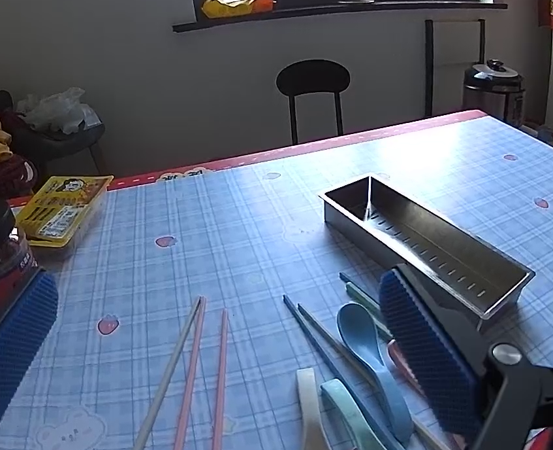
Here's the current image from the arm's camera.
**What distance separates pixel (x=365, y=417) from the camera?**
Roughly 0.303 m

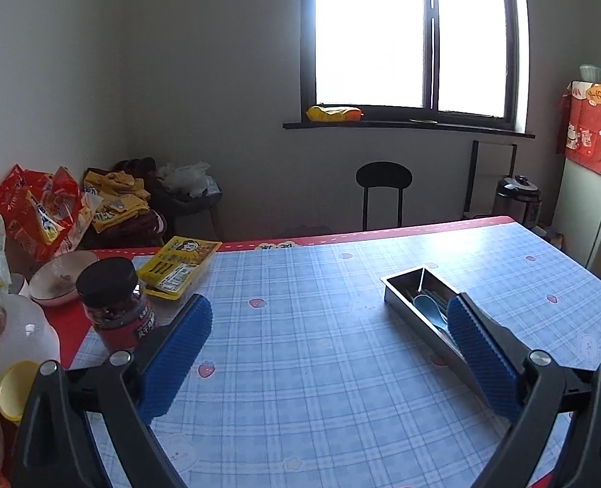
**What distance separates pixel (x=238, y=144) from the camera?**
Roughly 1.258 m

